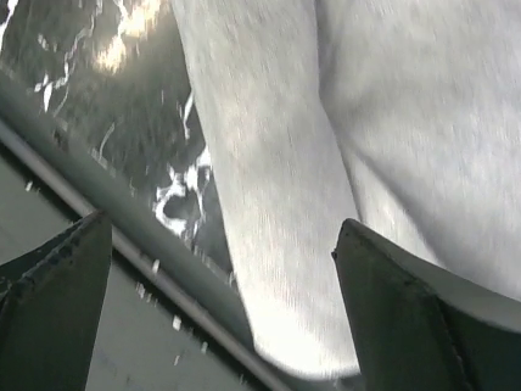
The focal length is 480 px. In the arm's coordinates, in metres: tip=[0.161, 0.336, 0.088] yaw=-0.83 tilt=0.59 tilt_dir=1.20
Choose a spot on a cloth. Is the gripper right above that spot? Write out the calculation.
Cloth: at (393, 29)
Going straight down, the gripper lands at: (253, 175)
Error right in the image: about 0.048 m
Error up in the image: about 0.056 m
Image right, in the arm's axes = (cos(yaw), sin(yaw)) = (cos(-0.83), sin(-0.83)) = (0.675, -0.738)
Image up, in the arm's axes = (-sin(yaw), cos(yaw)) = (0.738, 0.675)
Move = error right * image right + error up * image up = 0.048 * (0.675, -0.738) + 0.056 * (0.738, 0.675) = (0.074, 0.002) m
Goal = tip + move = (0.161, 0.336) + (0.074, 0.002) = (0.235, 0.338) m
Length of the move = sqrt(0.074^2 + 0.002^2) = 0.074 m
Lined up (within 0.02 m)? 0.074 >= 0.02, so no
